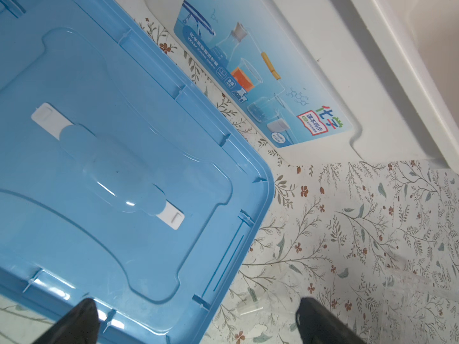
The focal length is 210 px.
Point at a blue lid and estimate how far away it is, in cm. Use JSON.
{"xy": [92, 187], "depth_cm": 20.2}
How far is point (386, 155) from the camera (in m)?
0.194
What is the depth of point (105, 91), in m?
0.211
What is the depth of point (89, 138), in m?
0.203
